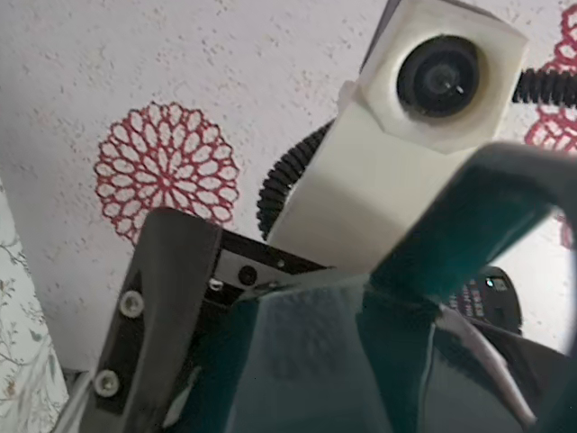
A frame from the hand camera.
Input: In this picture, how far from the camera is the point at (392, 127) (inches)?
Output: Around 6.8in.
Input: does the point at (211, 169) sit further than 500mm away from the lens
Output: Yes.
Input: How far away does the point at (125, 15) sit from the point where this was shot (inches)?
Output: Around 25.2in.
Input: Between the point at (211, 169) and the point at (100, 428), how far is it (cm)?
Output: Around 54.9cm.
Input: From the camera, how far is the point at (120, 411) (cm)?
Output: Around 14.9cm.
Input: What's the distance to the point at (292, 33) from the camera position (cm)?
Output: Around 65.0cm.
